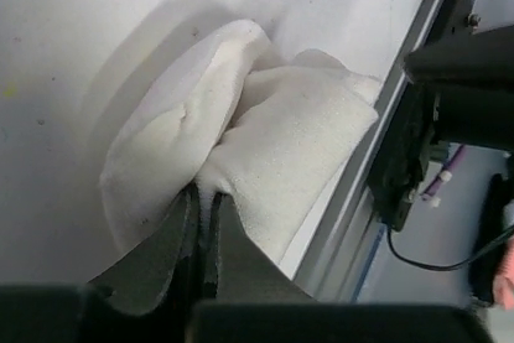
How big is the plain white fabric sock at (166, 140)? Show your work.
Actual size ≈ 7.7 cm
Edges: (109, 221), (251, 21)
Apparent size = √((251 - 109)² + (221 - 21)²) = 245 px
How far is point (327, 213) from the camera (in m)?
0.263
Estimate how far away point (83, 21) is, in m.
0.124
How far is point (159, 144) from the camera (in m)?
0.139
